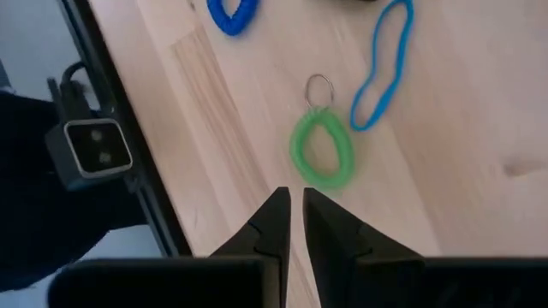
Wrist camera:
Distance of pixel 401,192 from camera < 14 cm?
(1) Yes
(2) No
2
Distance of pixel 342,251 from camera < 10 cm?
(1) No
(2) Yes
2
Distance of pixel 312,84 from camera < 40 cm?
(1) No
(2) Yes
2
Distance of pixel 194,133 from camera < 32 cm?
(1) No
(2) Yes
2
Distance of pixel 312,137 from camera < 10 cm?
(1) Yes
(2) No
2
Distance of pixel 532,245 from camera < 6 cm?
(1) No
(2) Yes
1
